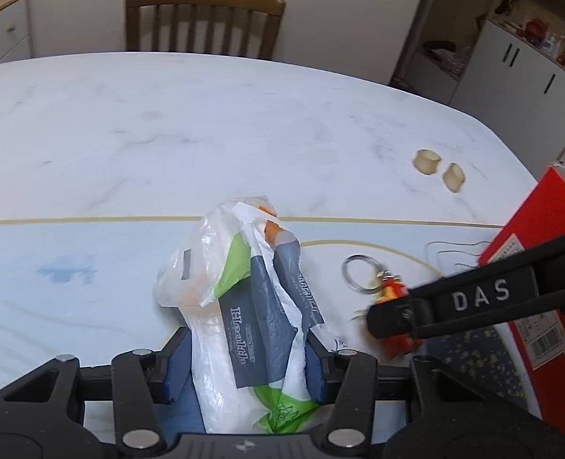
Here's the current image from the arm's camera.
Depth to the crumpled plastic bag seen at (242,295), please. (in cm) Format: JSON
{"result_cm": 13.0}
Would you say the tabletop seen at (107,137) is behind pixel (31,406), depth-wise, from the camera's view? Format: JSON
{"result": true}
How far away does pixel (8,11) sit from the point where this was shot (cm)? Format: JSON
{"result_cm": 55.7}
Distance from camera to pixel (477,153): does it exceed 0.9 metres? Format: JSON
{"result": false}
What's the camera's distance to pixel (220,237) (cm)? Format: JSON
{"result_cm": 14.6}
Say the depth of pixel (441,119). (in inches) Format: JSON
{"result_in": 18.5}
